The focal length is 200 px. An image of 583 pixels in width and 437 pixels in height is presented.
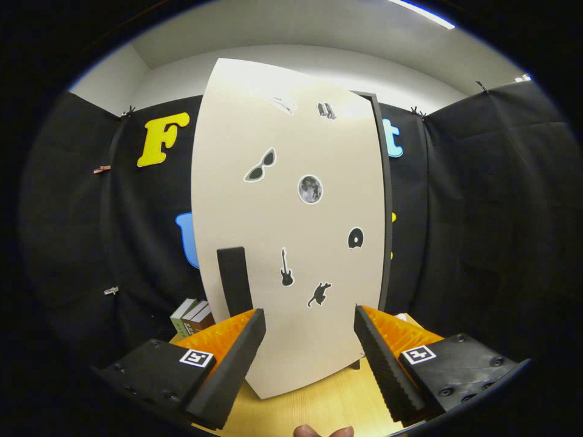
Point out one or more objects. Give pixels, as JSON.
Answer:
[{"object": "black vertical handle", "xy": [234, 280]}, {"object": "light wooden table", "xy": [333, 406]}, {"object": "tall cream cabinet door", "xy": [292, 230]}]

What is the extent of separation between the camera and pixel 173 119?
2.286 ft

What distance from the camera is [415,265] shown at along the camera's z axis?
1.191m

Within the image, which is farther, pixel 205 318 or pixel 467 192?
pixel 467 192

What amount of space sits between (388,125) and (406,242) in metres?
0.888

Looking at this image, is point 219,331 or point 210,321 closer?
point 219,331

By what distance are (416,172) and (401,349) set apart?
4.454 feet

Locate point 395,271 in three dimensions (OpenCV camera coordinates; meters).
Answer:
(0.701, 0.409, 1.182)

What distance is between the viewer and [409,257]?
46.26 inches

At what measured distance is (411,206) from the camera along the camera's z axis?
1123mm

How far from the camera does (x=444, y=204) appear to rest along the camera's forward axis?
1.003 meters

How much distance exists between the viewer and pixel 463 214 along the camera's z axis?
0.839 metres

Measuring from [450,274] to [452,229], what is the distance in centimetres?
34.0

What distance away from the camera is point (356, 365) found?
46.6 cm

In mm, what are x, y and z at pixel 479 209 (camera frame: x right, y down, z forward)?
(980, -70, 696)

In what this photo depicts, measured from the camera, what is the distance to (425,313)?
1106 millimetres

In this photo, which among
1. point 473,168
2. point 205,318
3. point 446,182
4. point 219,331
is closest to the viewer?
point 219,331

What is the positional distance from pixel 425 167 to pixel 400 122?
400 millimetres
